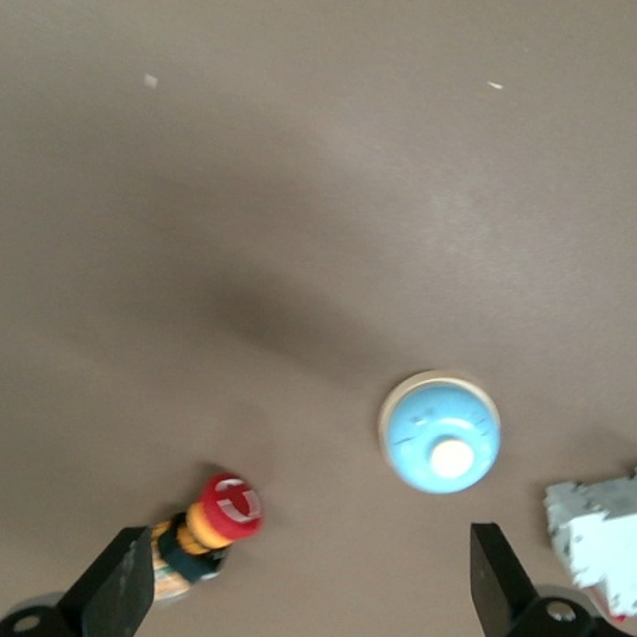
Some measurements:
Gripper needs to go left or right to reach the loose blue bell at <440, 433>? Right
